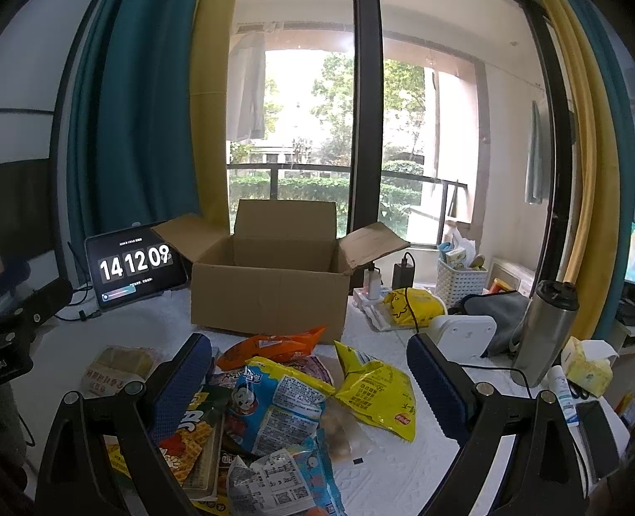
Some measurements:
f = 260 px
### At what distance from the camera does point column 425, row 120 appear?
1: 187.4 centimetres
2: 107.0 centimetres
1

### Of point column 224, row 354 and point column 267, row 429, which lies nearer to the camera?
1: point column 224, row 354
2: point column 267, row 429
2

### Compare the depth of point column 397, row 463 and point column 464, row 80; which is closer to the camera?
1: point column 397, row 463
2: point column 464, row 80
1

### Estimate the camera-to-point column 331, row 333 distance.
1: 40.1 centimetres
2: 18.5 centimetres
1

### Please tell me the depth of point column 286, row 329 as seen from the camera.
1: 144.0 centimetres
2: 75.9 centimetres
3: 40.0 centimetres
3

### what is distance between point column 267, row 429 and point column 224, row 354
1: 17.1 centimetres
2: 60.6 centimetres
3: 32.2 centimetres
1

